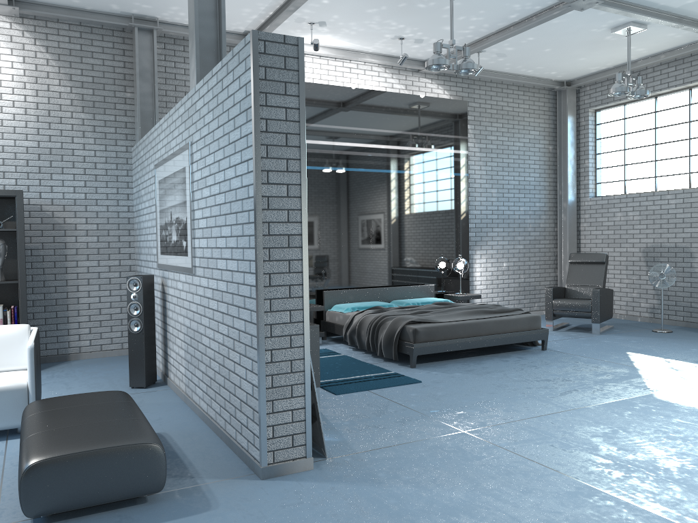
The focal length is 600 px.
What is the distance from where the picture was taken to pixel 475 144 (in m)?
9.74

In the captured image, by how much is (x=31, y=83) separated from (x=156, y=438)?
5310mm

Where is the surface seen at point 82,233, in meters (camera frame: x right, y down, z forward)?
(-3.11, -0.32, 7.07)

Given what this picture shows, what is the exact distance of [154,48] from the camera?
711 centimetres

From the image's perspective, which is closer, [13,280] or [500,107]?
[13,280]

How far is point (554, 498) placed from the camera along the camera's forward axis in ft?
10.1

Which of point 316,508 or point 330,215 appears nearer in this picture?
point 316,508

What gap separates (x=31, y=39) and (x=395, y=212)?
5063 millimetres

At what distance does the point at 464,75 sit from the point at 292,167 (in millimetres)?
6960

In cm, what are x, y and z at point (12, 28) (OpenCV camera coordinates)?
(-372, -258, 669)

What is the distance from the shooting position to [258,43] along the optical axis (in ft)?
10.9

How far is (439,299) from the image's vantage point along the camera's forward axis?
28.3 feet

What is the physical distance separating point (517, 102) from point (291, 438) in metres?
8.24

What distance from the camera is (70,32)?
6963mm

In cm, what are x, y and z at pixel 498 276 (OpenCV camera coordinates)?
(248, 25, 1002)

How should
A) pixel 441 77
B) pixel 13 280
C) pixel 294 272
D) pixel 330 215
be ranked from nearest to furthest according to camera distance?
pixel 294 272
pixel 13 280
pixel 330 215
pixel 441 77

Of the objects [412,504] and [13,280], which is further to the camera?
[13,280]

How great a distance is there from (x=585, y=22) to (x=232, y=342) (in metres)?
6.27

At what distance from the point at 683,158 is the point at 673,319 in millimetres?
2394

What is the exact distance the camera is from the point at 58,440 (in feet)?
10.1

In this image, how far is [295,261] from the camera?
3.46 m

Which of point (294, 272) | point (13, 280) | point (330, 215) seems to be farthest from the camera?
point (330, 215)

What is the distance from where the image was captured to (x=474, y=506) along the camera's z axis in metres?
3.00
